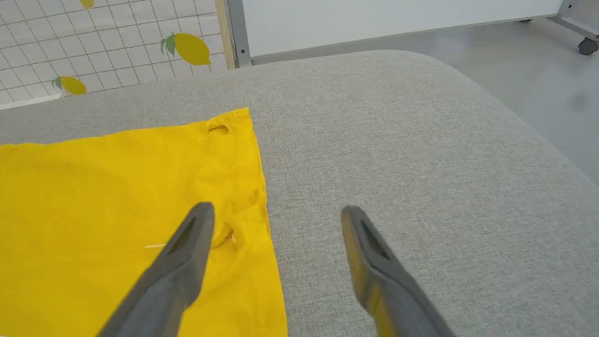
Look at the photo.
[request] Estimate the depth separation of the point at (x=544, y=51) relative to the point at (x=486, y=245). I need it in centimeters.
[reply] 96.5 cm.
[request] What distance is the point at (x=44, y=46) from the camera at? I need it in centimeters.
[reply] 73.9 cm.
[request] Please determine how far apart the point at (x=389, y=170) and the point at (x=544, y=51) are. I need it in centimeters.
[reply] 126.1 cm.
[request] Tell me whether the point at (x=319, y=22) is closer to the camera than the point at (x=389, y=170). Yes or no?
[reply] No.
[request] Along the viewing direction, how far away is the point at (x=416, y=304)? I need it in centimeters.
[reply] 7.2 cm.
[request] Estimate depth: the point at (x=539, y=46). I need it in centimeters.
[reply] 121.4 cm.
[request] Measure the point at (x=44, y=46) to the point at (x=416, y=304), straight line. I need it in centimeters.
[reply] 98.9 cm.
